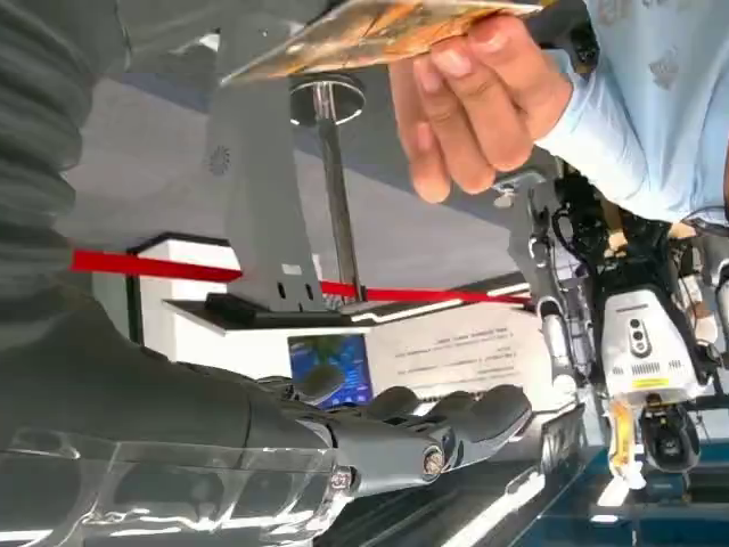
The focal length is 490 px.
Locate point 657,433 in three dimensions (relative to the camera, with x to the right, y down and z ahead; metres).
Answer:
(1.053, 0.576, 1.672)

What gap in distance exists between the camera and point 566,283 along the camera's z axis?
1838 mm

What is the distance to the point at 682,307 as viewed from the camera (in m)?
1.588

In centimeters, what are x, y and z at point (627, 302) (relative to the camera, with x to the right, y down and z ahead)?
(90.5, 10.0, 162.4)

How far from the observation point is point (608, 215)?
182.5 centimetres

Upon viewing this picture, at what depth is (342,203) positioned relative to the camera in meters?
2.039

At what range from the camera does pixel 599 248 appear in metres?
1.783

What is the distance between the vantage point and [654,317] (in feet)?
5.169

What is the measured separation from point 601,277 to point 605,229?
0.609 ft

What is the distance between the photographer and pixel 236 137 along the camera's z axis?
4.603 ft

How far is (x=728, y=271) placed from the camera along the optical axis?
152.7 centimetres

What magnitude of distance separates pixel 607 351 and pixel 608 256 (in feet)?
1.222
